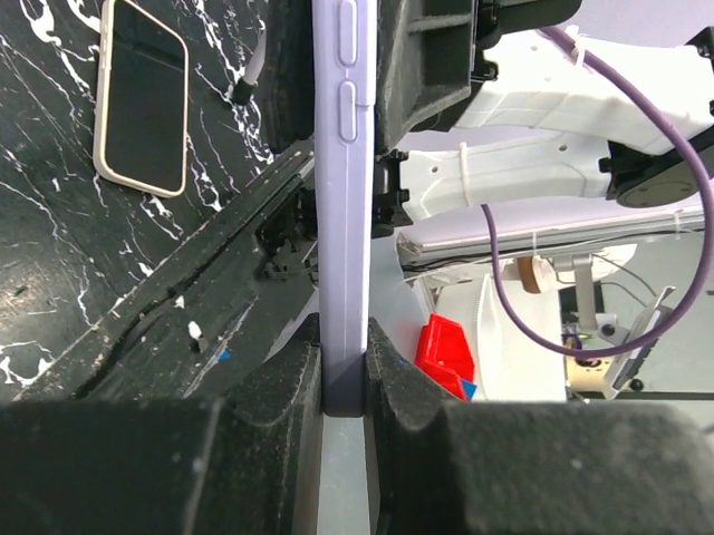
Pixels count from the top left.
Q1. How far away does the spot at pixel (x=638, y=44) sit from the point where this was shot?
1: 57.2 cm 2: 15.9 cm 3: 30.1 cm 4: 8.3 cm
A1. 1: 57.2 cm

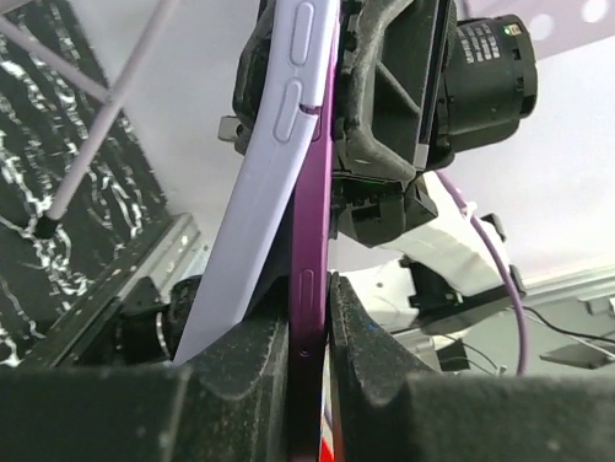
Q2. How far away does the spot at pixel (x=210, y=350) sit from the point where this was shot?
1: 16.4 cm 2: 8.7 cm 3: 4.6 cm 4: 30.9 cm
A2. 2: 8.7 cm

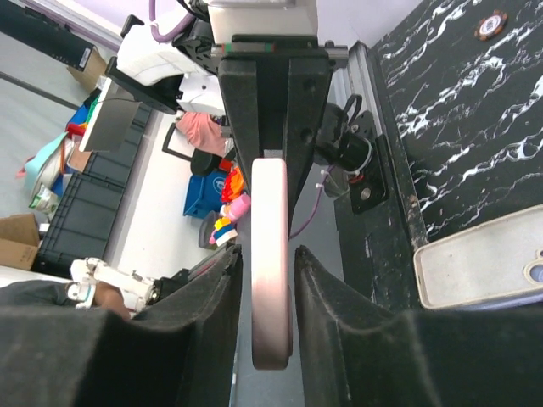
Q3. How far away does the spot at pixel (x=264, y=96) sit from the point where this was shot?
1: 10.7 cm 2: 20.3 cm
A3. 2: 20.3 cm

